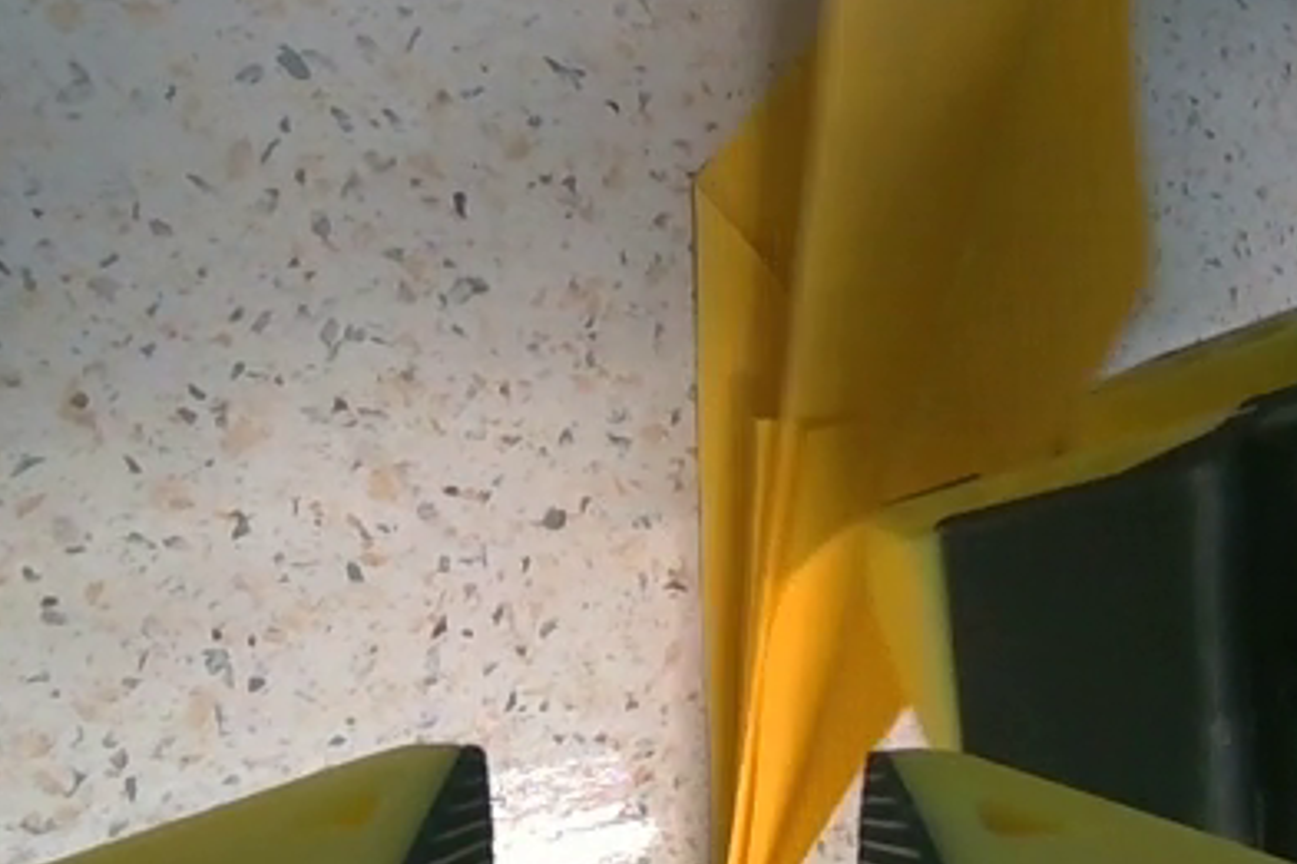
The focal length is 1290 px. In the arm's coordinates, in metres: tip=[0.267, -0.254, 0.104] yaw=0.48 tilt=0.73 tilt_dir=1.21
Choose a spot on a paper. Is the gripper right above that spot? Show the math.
Paper: pixel (918, 223)
Spot straight below the gripper: (294, 591)
Offset right in the image: about 0.108 m
Offset up in the image: about 0.053 m
Image right, in the arm's axes = (cos(yaw), sin(yaw)) = (cos(0.48), sin(0.48)) = (0.887, 0.462)
Image up, in the arm's axes = (-sin(yaw), cos(yaw)) = (-0.462, 0.887)
Move = offset right * image right + offset up * image up = 0.108 * (0.887, 0.462) + 0.053 * (-0.462, 0.887) = (0.071, 0.097) m
New position = tip + move = (0.267, -0.254) + (0.071, 0.097) = (0.338, -0.157) m
Length of the move = sqrt(0.071^2 + 0.097^2) = 0.120 m
Lined up (within 0.02 m)? 0.120 >= 0.02, so no
